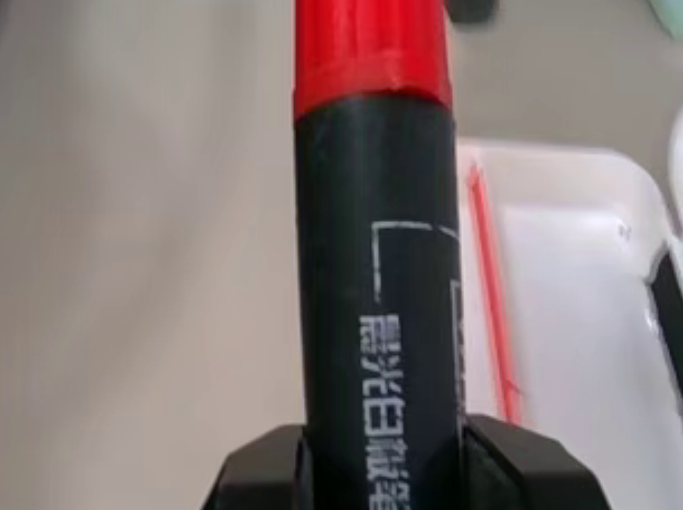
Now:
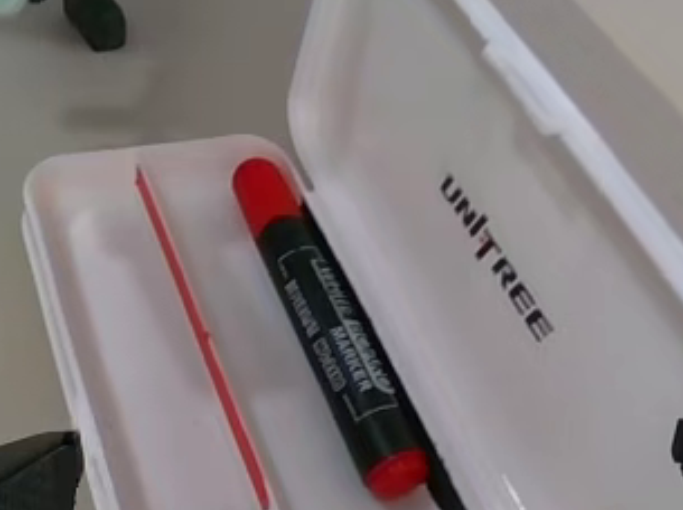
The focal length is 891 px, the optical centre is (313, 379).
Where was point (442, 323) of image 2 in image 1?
out of view
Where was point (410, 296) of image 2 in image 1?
out of view
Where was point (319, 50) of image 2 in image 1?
out of view
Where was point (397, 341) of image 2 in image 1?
out of view
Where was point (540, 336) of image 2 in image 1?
out of view
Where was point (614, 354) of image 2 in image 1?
out of view
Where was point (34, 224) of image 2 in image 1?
hidden
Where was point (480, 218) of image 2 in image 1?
out of view
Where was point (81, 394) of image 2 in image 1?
hidden
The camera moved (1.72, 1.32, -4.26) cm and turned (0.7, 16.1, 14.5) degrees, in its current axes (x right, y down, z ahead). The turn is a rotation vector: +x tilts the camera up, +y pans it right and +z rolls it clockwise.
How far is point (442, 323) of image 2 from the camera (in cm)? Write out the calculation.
Same point in image 1: out of view, so can't triangulate
Depth ≈ 24.2 cm
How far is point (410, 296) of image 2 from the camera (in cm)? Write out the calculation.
Same point in image 1: out of view, so can't triangulate
Depth ≈ 25.3 cm
